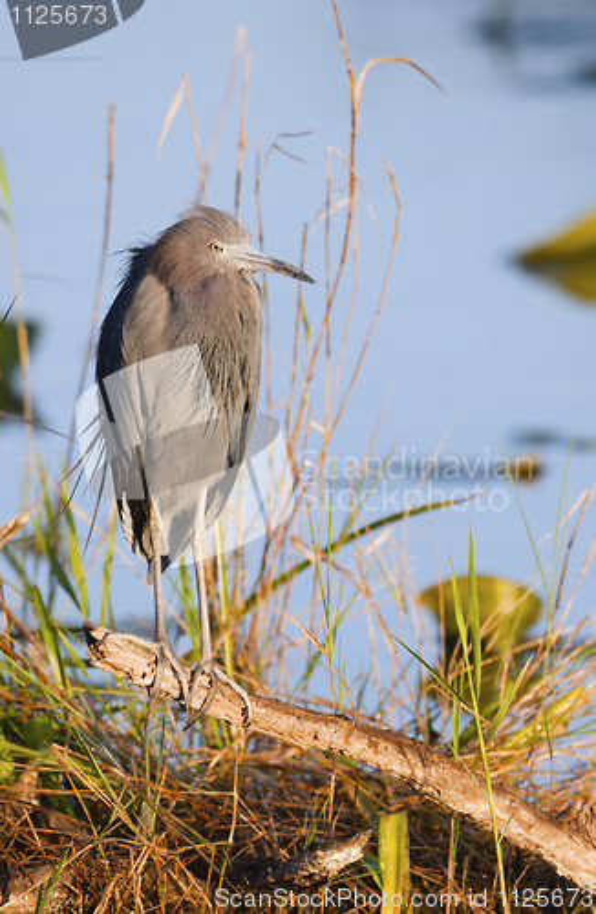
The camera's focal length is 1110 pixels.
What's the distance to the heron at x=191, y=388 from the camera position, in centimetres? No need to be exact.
88
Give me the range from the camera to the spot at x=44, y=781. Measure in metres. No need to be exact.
0.92
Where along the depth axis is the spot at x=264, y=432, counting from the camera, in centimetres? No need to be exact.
112
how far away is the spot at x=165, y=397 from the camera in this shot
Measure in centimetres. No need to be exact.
88
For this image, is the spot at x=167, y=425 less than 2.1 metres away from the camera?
yes
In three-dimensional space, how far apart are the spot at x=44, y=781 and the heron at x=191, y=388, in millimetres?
350
